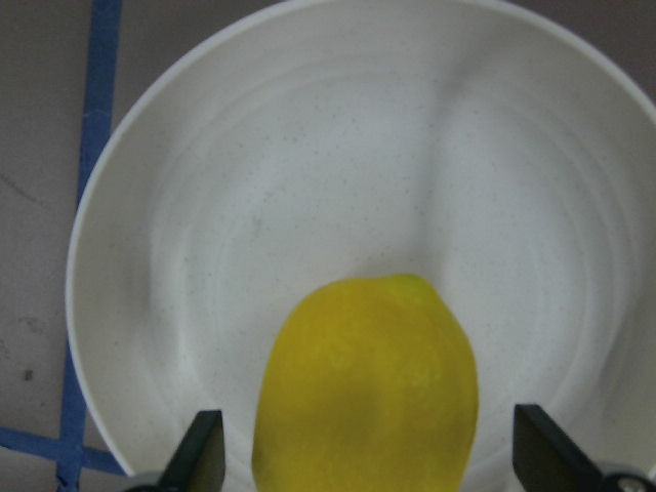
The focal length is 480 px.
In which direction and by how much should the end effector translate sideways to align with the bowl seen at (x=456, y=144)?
3.0 centimetres right.

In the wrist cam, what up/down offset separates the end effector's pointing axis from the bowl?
9.1 centimetres up.

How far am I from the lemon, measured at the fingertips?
~3.9 centimetres.

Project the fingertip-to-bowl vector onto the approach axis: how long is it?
~0.6 centimetres.

